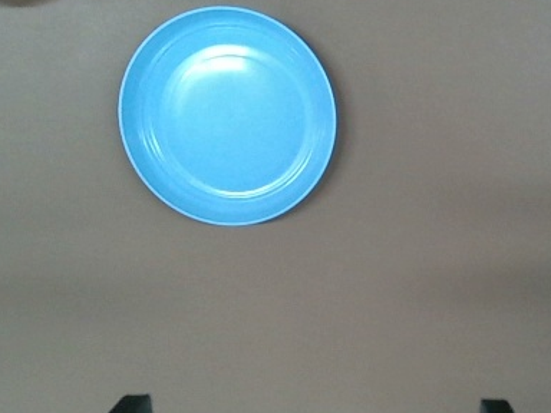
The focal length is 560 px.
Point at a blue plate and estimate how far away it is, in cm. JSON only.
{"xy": [225, 101], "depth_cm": 52.0}
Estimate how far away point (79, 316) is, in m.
0.575
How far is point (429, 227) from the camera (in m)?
0.553
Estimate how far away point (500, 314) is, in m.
0.574
